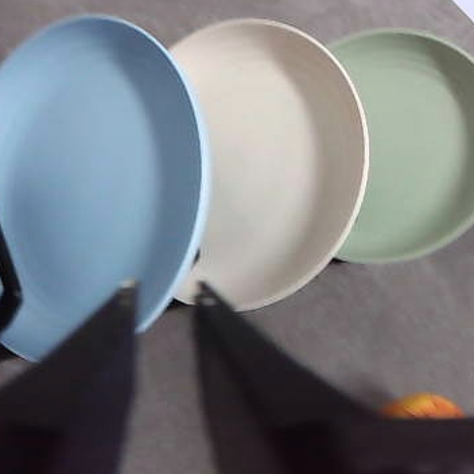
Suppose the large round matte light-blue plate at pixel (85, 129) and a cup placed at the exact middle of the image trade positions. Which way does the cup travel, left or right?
left
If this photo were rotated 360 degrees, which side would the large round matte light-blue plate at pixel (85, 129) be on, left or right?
left
